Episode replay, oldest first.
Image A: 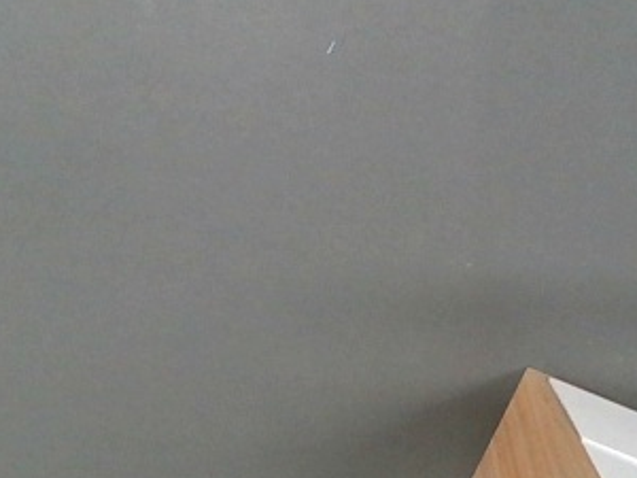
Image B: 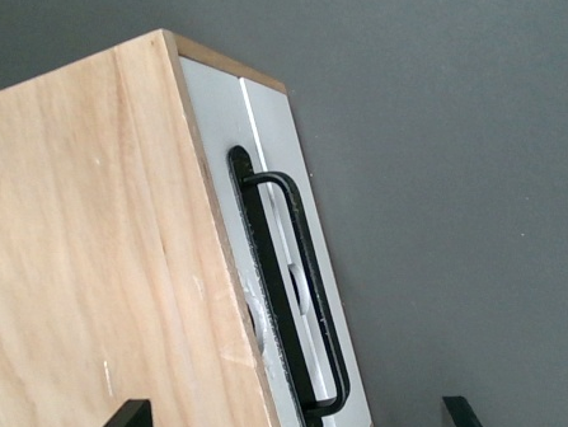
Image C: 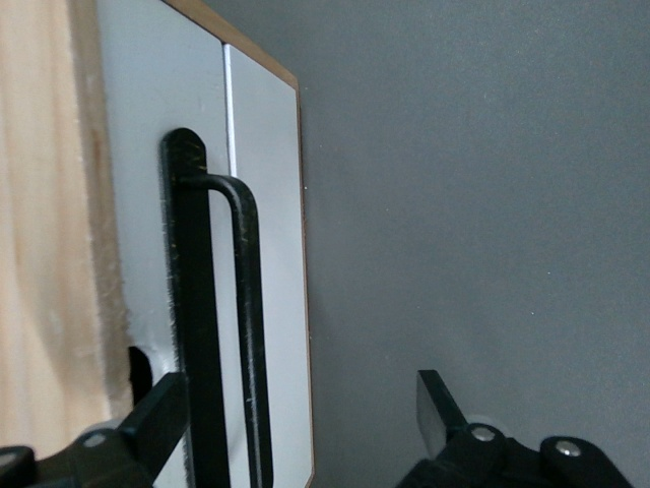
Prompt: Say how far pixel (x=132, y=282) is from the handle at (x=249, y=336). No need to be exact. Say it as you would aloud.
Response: Fifty-four millimetres.

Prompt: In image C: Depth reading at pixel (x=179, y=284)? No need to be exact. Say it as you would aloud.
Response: One hundred seventy-three millimetres.

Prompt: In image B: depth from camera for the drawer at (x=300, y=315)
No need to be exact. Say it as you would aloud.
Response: Three hundred thirty-one millimetres.

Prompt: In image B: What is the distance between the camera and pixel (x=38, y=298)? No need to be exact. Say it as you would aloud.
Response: Three hundred twenty millimetres.

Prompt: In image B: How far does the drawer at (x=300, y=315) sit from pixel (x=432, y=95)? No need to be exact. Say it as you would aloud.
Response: Two hundred thirty-five millimetres.

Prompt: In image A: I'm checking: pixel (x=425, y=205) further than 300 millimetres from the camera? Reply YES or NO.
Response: YES.

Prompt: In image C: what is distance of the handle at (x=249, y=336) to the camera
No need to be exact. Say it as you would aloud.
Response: One hundred seventy-six millimetres.

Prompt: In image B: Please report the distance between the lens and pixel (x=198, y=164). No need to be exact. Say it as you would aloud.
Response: Two hundred seventy-six millimetres.

